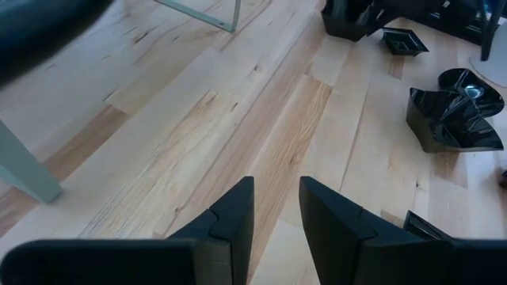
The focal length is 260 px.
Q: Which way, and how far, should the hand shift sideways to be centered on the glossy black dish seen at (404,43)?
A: 236 mm to the right
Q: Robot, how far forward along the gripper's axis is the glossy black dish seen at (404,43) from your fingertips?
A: 358 mm
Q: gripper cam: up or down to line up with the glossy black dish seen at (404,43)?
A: up
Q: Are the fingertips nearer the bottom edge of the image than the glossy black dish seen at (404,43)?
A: yes
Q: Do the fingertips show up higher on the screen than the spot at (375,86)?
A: no
